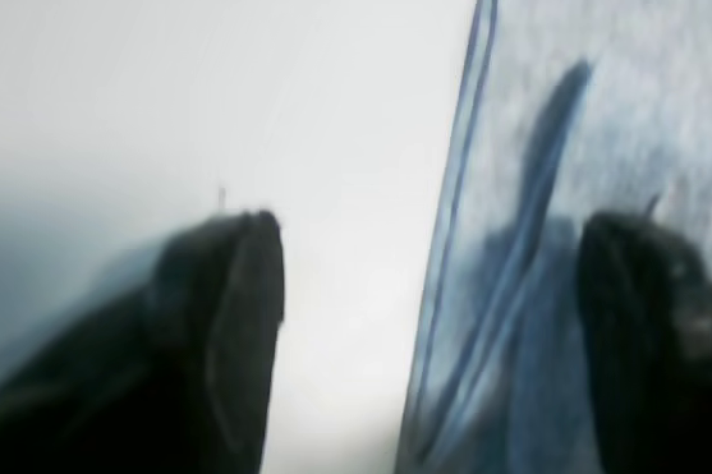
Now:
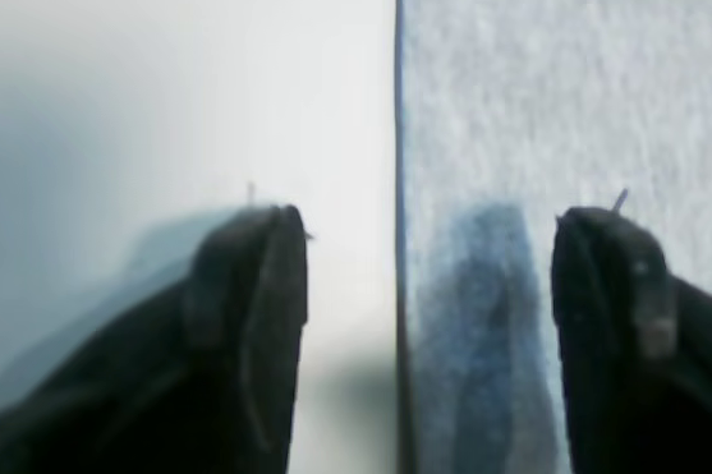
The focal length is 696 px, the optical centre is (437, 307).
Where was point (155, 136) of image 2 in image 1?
out of view
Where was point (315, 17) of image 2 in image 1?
out of view
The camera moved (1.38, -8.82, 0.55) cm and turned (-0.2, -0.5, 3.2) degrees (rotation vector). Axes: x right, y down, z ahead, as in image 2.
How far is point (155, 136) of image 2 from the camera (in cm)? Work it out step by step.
In image 1: out of view, so can't triangulate
Depth ~ 11.4 cm
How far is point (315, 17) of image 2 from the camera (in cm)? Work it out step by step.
In image 1: out of view, so can't triangulate
Depth ~ 12.2 cm
